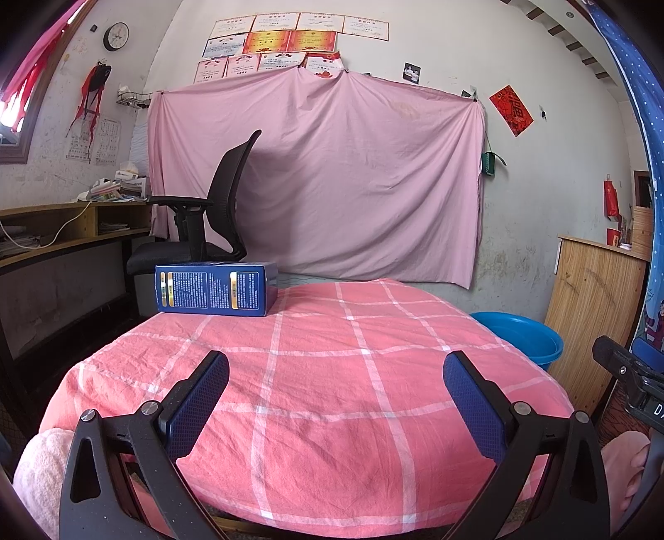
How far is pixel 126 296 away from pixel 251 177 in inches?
42.51

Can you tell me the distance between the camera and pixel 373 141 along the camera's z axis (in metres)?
1.179

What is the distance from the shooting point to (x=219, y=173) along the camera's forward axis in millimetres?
1051

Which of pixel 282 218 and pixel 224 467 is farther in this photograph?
pixel 282 218

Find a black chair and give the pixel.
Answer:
[208, 220]

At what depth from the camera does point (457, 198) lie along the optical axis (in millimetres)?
1259

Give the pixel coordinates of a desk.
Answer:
(62, 233)

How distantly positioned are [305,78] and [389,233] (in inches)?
38.48

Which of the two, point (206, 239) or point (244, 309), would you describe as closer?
point (244, 309)

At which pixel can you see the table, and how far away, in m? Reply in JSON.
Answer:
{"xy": [332, 416], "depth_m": 0.190}

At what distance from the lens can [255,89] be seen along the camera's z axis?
1.043 m

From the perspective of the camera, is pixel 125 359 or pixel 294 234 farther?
pixel 294 234

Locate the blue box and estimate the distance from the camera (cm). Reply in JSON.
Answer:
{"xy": [216, 289], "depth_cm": 35.1}

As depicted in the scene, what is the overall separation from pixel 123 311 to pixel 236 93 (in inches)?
56.92

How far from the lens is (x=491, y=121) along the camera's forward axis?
3.873ft

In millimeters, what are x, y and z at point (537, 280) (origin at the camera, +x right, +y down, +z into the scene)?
(1548, -1, 1474)

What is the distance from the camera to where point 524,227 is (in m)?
1.371

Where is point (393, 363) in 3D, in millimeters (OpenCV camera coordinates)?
(66, 91, 263)

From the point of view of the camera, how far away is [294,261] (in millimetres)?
1288

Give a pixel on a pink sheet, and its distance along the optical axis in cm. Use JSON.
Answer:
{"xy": [332, 175], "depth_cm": 120.7}

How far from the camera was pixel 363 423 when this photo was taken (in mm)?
181

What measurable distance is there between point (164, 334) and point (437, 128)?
1.503m
